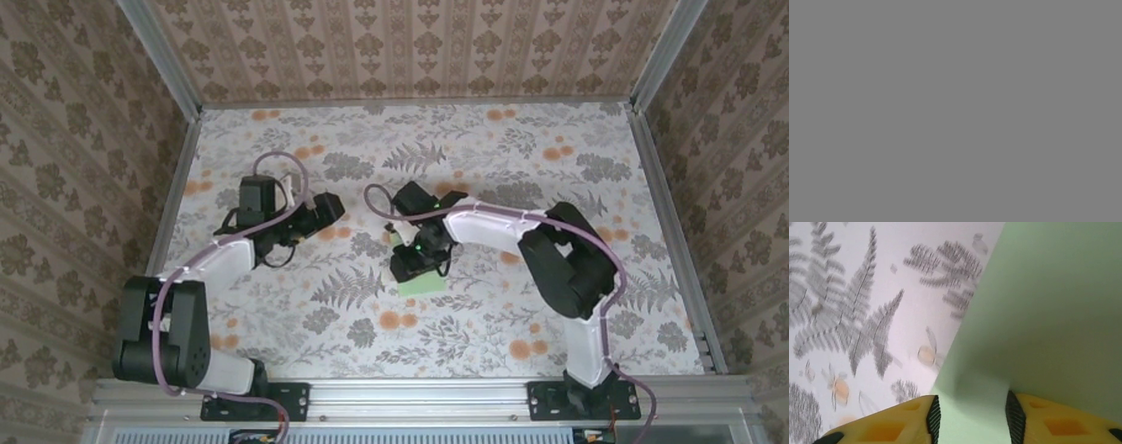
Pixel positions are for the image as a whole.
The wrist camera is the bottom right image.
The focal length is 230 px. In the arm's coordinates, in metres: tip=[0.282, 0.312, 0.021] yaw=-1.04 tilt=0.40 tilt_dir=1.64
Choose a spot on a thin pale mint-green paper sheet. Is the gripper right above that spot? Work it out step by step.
Thin pale mint-green paper sheet: pixel (1065, 292)
Spot straight below the gripper: (980, 393)
Error right in the picture ~ 0.030 m
Error up in the picture ~ 0.046 m
Picture right, in the arm's axes = (cos(yaw), sin(yaw)) = (cos(-1.04), sin(-1.04)) = (0.506, -0.862)
Picture up, in the arm's axes = (-sin(yaw), cos(yaw)) = (0.862, 0.506)
Move = error right * picture right + error up * picture up = 0.030 * (0.506, -0.862) + 0.046 * (0.862, 0.506) = (0.055, -0.003) m
Target = tip + move = (0.282, 0.312) + (0.055, -0.003) = (0.337, 0.309) m
Length of the move = sqrt(0.055**2 + (-0.003)**2) = 0.055 m
Lined up (within 0.02 m)? 0.055 >= 0.02, so no
